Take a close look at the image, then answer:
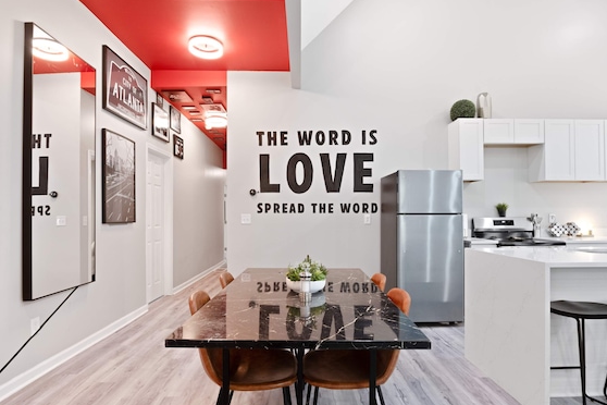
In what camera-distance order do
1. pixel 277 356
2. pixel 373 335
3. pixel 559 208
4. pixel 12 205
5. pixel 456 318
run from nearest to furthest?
pixel 373 335, pixel 277 356, pixel 12 205, pixel 456 318, pixel 559 208

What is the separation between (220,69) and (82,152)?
200 centimetres

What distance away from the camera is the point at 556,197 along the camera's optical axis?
14.4ft

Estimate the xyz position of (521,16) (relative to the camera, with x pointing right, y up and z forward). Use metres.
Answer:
(2.80, 2.38, 4.44)

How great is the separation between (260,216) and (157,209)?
5.49 ft

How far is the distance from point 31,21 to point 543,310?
3786 mm

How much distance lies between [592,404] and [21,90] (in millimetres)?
4174

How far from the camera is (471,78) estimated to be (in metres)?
4.41

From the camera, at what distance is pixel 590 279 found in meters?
2.20

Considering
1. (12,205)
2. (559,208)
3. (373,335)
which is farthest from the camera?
(559,208)

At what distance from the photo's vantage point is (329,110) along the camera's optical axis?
4384mm

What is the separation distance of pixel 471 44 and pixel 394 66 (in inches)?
41.0

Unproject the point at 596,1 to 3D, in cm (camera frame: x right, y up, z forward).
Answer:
(377, 258, 445)

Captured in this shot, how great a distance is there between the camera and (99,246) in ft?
10.7

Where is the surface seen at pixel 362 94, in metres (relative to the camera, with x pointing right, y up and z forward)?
(0.75, 1.37, 4.39)

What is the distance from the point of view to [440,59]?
4421mm

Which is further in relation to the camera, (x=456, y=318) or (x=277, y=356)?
(x=456, y=318)

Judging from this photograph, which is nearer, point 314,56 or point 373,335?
point 373,335

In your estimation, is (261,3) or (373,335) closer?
(373,335)

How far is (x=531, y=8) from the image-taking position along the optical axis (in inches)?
175

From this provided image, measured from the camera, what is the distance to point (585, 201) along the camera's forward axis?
4.39 metres

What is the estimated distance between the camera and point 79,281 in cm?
292

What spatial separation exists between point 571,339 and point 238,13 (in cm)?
354
